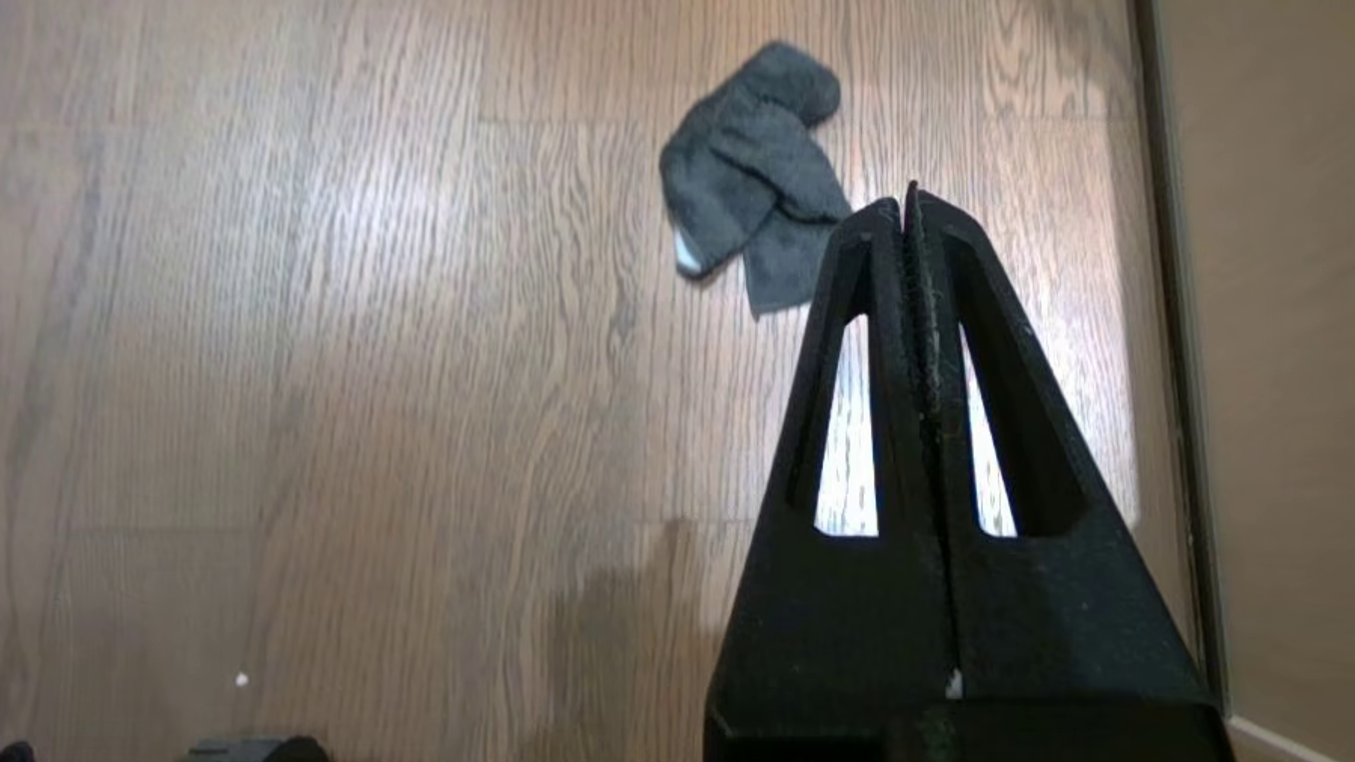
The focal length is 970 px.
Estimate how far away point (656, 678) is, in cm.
62.6
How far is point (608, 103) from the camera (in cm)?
73.4
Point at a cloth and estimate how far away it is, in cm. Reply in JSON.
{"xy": [752, 192], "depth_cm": 68.4}
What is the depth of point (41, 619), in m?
0.630
